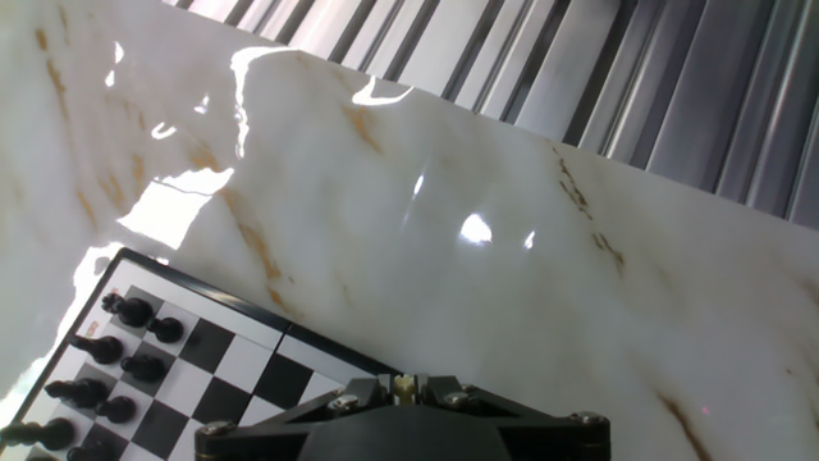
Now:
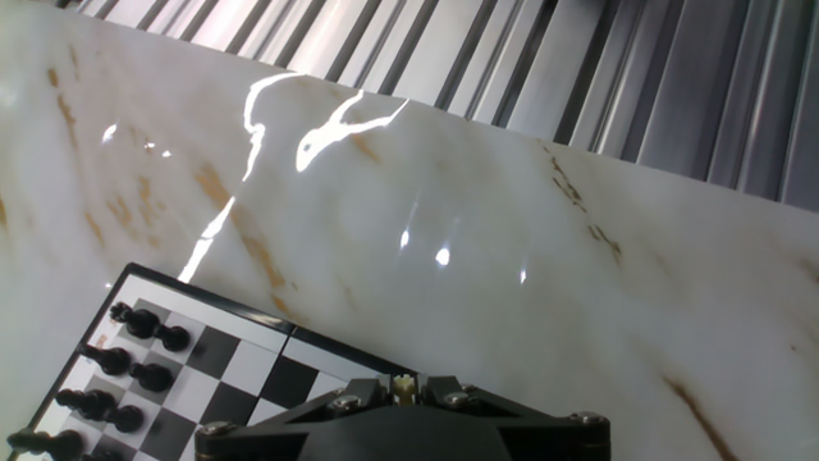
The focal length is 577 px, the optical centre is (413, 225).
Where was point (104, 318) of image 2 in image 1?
[95, 305]
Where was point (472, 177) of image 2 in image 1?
[477, 174]
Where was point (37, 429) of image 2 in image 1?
[26, 420]
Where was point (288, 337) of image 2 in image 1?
[283, 334]
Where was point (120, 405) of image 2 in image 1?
[112, 396]
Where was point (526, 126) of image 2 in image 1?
[536, 121]
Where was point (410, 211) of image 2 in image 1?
[408, 206]
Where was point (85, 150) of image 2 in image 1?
[76, 122]
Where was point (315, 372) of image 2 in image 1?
[310, 371]
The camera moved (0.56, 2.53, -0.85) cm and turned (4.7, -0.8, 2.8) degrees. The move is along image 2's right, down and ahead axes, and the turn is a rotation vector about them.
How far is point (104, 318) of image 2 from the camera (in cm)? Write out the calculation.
Same point in image 1: (95, 305)
Lens distortion: small
With the camera's turn undone = (95, 305) rotated by (-4.7, 0.8, -2.8) degrees = (106, 369)
Shift in y = 369 - 318 = 51 px
Pixels from centre = 369 - 225 = 144 px
Depth = (focal length * move down - pixels from centre * move ahead) / shift = (577 * 2.53 - 144 * (-0.85)) / 51 = (1459.81 - (-122.4)) / 51 = 1582.21 / 51 = 31.0 cm
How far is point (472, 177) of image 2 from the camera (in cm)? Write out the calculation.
Same point in image 1: (477, 174)
Lens distortion: small
With the camera's turn undone = (477, 174) rotated by (-4.7, 0.8, -2.8) degrees = (483, 218)
Shift in y = 218 - 177 = 41 px
Pixels from centre = 218 - 225 = -7 px
Depth = (focal length * move down - pixels from centre * move ahead) / shift = (577 * 2.53 - (-7) * (-0.85)) / 41 = (1459.81 - 5.95) / 41 = 1453.86 / 41 = 35.5 cm
